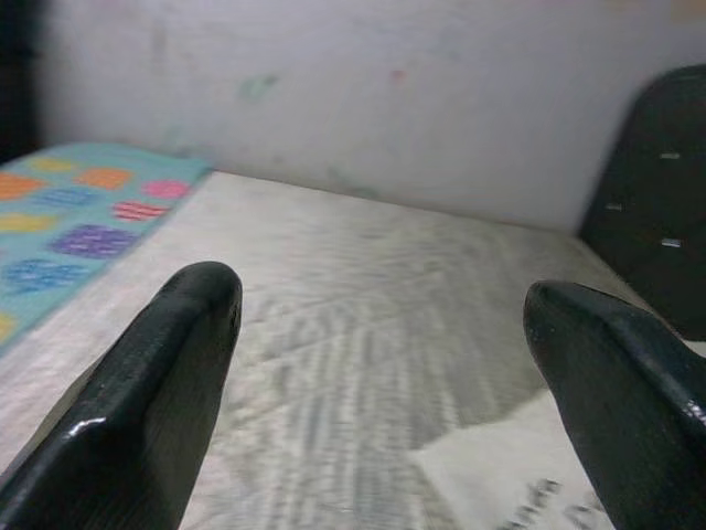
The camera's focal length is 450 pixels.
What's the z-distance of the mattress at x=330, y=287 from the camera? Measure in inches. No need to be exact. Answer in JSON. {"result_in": 36}
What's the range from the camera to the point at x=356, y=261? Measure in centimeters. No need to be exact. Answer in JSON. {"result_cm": 105}
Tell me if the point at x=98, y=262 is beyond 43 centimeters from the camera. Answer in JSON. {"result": true}
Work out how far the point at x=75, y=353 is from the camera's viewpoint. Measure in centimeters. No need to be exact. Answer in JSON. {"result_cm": 64}
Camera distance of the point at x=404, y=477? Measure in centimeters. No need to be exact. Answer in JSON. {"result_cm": 55}
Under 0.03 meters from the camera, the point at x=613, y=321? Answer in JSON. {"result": false}
